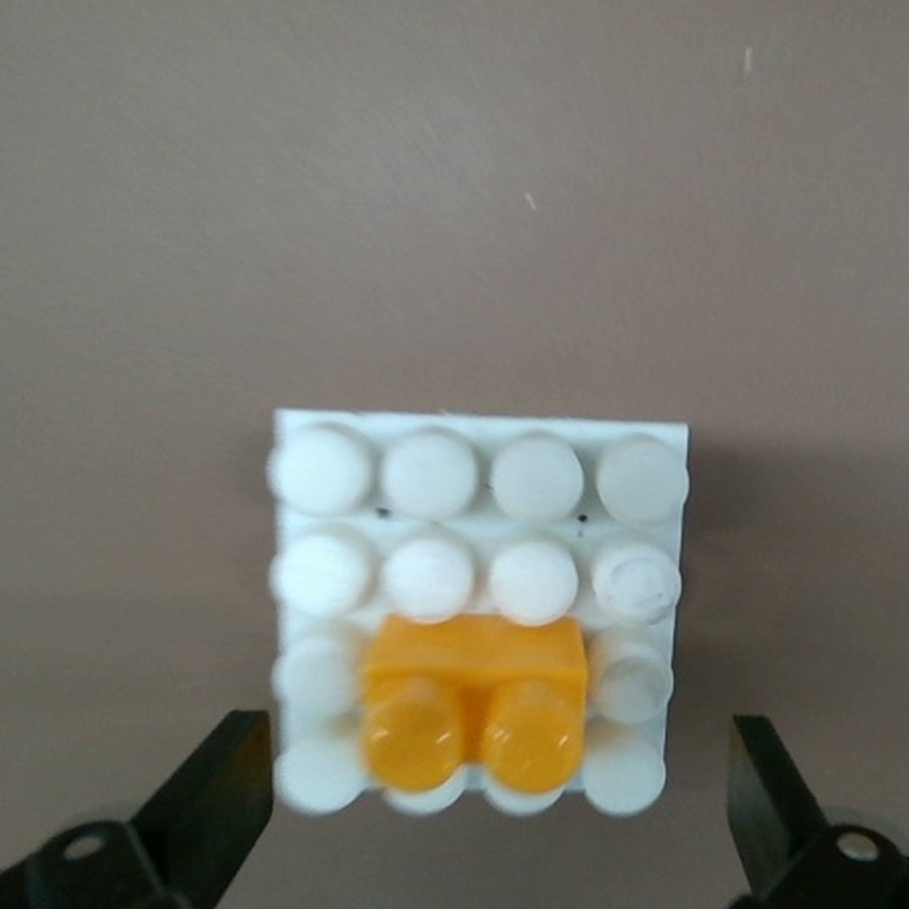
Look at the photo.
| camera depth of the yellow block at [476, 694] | 21.4 cm |
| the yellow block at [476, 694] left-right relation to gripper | Left |
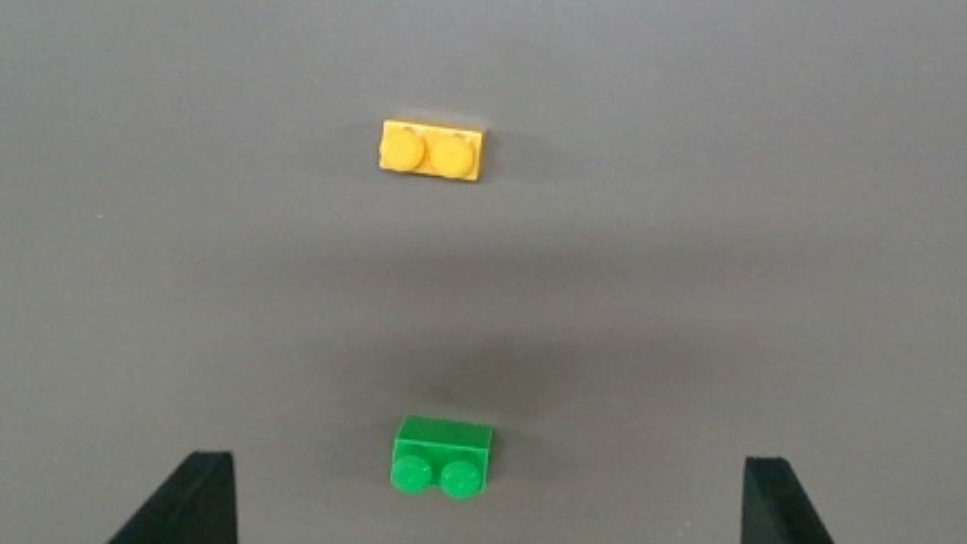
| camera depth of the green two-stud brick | 56.3 cm |
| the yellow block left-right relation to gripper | Left |
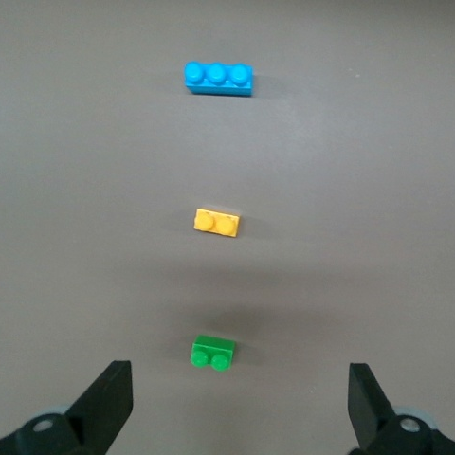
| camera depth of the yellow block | 53.8 cm |
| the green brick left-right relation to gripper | Left |
